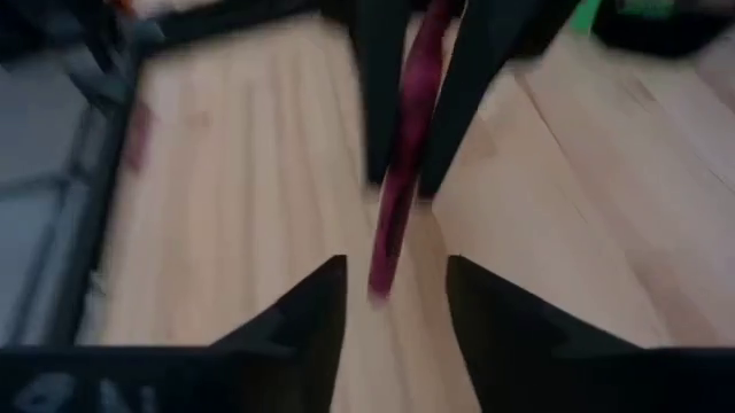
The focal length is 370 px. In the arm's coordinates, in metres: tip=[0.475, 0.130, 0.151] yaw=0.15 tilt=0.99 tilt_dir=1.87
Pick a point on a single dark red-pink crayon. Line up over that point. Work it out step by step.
Single dark red-pink crayon: at (401, 161)
Going straight down, the gripper lands at: (440, 377)
Gap right in the image: about 0.005 m, ignoring height (the point only appears left of the landing spot because of the viewpoint)
Gap up in the image: about 0.015 m
Image right, in the arm's axes = (cos(yaw), sin(yaw)) = (cos(0.15), sin(0.15)) = (0.989, 0.149)
Image up, in the arm's axes = (-sin(yaw), cos(yaw)) = (-0.149, 0.989)
Move = gap right * image right + gap up * image up = 0.005 * (0.989, 0.149) + 0.015 * (-0.149, 0.989) = (0.003, 0.016) m
Target = tip + move = (0.475, 0.130) + (0.003, 0.016) = (0.478, 0.146) m
Length of the move = sqrt(0.003^2 + 0.016^2) = 0.016 m
Lined up already (within 0.02 m)? 0.016 < 0.02, so yes
